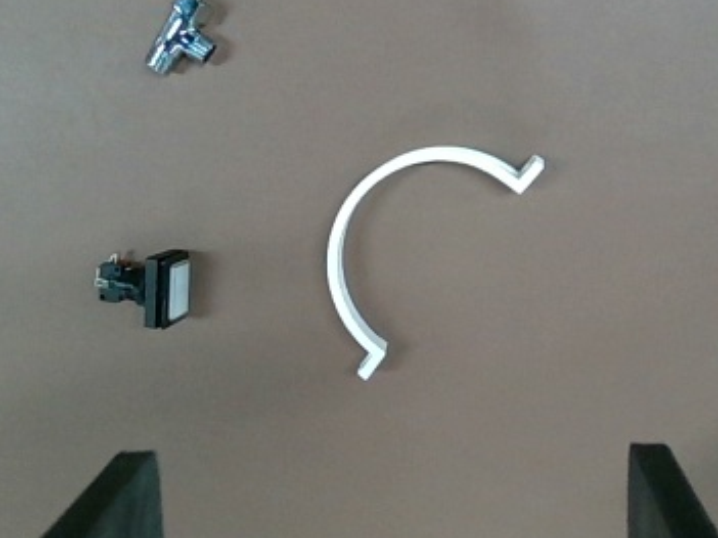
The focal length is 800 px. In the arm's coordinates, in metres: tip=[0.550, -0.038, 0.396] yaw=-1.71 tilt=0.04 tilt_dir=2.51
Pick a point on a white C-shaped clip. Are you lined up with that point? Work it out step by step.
White C-shaped clip: at (512, 176)
Going straight down, the gripper lands at: (444, 183)
Error right in the picture ≈ 0.048 m
Error up in the picture ≈ 0.007 m
Picture right, in the arm's axes = (cos(yaw), sin(yaw)) = (cos(-1.71), sin(-1.71)) = (-0.139, -0.990)
Picture up, in the arm's axes = (-sin(yaw), cos(yaw)) = (0.990, -0.139)
Move = error right * picture right + error up * picture up = 0.048 * (-0.139, -0.990) + 0.007 * (0.990, -0.139) = (0.000, -0.048) m
Goal = tip + move = (0.550, -0.038) + (0.000, -0.048) = (0.550, -0.086) m
Distance to move = sqrt(0.000^2 + (-0.048)^2) = 0.048 m
Lined up (within 0.02 m)? 0.048 >= 0.02, so no
